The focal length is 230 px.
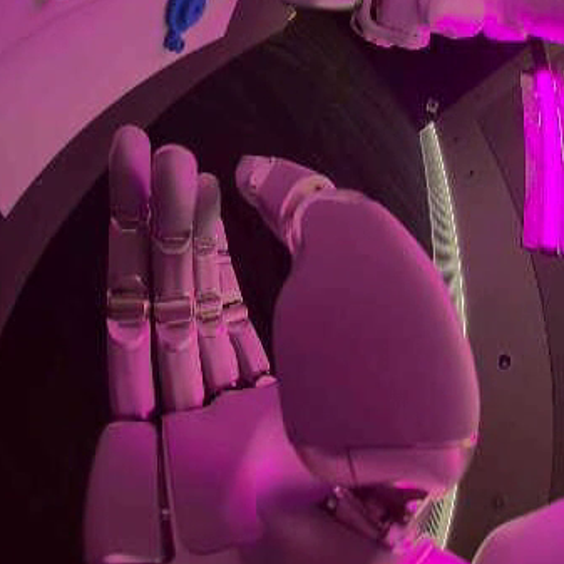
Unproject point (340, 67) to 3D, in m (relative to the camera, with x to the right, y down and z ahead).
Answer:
(0.500, -1.410, 1.482)

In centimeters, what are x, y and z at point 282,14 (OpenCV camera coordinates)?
(0.4, -61.6, 46.2)

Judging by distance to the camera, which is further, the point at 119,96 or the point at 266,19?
the point at 266,19

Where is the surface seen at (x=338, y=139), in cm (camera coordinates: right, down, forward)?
(35.1, -68.6, 122.4)

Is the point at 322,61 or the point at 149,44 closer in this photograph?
the point at 149,44

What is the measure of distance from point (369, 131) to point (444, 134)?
1.19m

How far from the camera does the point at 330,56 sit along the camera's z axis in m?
1.45

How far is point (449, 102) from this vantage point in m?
1.83

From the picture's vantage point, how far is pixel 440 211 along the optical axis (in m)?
1.56

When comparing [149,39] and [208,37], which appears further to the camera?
[208,37]

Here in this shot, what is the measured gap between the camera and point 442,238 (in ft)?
4.78

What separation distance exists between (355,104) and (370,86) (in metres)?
0.57

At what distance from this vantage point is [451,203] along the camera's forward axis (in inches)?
58.47

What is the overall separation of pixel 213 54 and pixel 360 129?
4.552 ft

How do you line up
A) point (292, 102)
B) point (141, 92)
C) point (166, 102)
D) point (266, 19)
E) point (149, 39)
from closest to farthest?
point (149, 39), point (141, 92), point (166, 102), point (266, 19), point (292, 102)

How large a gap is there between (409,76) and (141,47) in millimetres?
2851

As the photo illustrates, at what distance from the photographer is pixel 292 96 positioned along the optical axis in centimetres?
107.3

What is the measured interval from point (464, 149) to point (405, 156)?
1.910ft

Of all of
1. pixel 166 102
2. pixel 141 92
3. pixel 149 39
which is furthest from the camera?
pixel 166 102

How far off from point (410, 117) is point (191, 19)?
2835mm

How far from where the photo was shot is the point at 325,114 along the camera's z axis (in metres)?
1.20

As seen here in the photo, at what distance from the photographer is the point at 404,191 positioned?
1.56 metres

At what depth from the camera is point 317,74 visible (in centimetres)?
126.5
